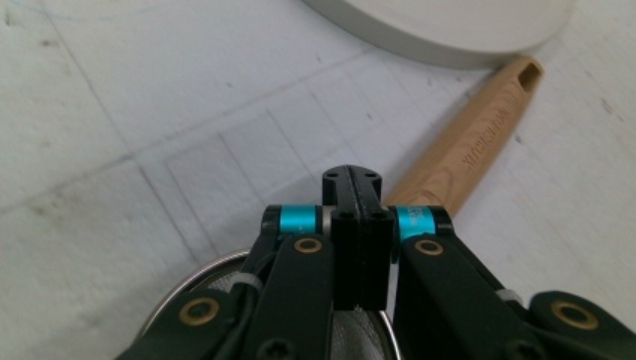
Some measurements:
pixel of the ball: not in view
